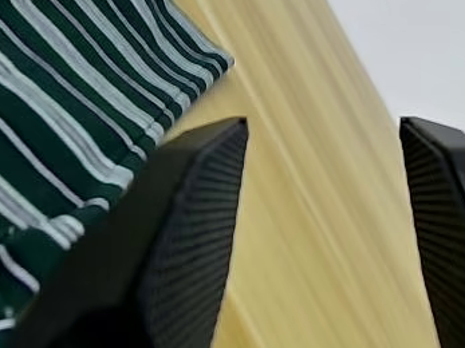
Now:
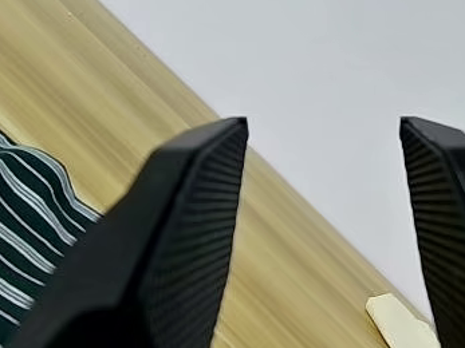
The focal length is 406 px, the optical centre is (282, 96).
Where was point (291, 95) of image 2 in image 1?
[449, 50]
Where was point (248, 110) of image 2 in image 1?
[394, 52]
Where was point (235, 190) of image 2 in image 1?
on the gripper
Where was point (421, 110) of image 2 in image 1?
out of view
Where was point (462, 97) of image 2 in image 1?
out of view
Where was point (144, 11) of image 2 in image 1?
out of view
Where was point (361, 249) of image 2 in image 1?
out of view
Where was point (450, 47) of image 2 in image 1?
out of view
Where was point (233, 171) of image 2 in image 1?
on the gripper
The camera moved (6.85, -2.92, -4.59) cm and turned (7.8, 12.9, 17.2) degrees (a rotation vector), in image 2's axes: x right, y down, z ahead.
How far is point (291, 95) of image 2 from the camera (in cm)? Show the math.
Match in image 1: (449, 50)
Lens distortion: small
Corrected for the turn = (449, 50) rotated by (-7.8, -12.9, -17.2) degrees = (338, 75)
Shift in x = 338 - 291 = 47 px
Pixels from centre = 338 - 282 = 56 px
Depth = (focal length * move right - pixels from centre * move ahead) / shift = (406 * 6.85 - 56 * (-4.59)) / 47 = (2781.1 - (-257.04)) / 47 = 3038.14 / 47 = 64.6 cm
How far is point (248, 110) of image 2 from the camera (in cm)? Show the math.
Match in image 1: (394, 52)
Lens distortion: small
Corrected for the turn = (394, 52) rotated by (-7.8, -12.9, -17.2) degrees = (291, 91)
Shift in x = 291 - 248 = 43 px
Pixels from centre = 291 - 282 = 9 px
Depth = (focal length * move right - pixels from centre * move ahead) / shift = (406 * 6.85 - 9 * (-4.59)) / 43 = (2781.1 - (-41.31)) / 43 = 2822.41 / 43 = 65.6 cm
